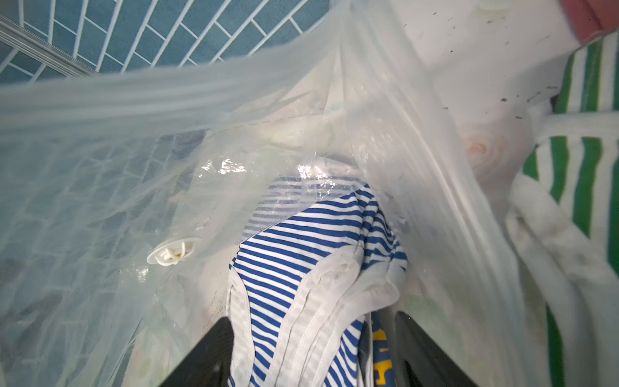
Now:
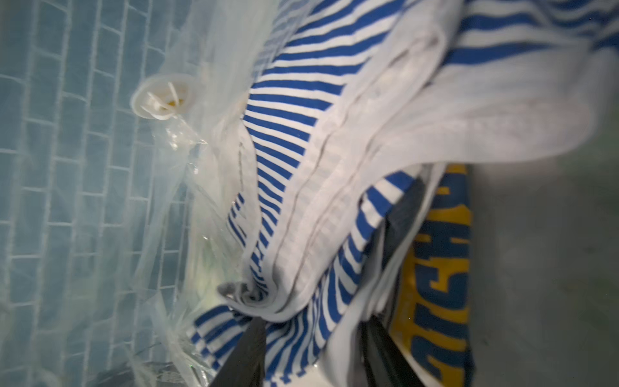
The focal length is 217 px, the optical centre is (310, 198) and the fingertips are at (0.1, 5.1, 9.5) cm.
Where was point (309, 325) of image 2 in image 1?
out of view
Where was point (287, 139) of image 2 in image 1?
[279, 286]
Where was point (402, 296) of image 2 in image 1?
out of view
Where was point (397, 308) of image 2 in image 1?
out of view
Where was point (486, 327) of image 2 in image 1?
out of view
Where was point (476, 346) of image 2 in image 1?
out of view
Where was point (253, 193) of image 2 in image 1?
[247, 330]
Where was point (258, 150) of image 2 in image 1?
[251, 293]
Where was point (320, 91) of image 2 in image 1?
[302, 261]
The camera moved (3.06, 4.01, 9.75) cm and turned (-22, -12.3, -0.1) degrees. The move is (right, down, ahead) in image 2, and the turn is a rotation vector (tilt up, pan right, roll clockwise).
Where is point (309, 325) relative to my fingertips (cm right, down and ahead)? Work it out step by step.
In image 1: out of view, so can't triangulate
Estimated depth ≈ 11.4 cm
Right of the camera ≈ -0.1 cm
Down from the camera ≈ 6.2 cm
Offset = (right, down, depth) - fingertips = (-0.1, 6.2, 11.4) - (0.1, 5.1, 9.5) = (-0.2, 1.1, 1.9) cm
Between the fingers? no
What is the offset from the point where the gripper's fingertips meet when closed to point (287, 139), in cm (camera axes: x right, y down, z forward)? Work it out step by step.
In image 1: (279, 286)
Lens distortion: small, but non-square pixels can throw off triangulation
Estimated depth ≈ 14.2 cm
Right of the camera ≈ -1.5 cm
Down from the camera ≈ -3.6 cm
Offset = (right, down, depth) - fingertips = (-1.5, -3.6, 14.2) - (0.1, 5.1, 9.5) = (-1.6, -8.7, 4.7) cm
Between the fingers? no
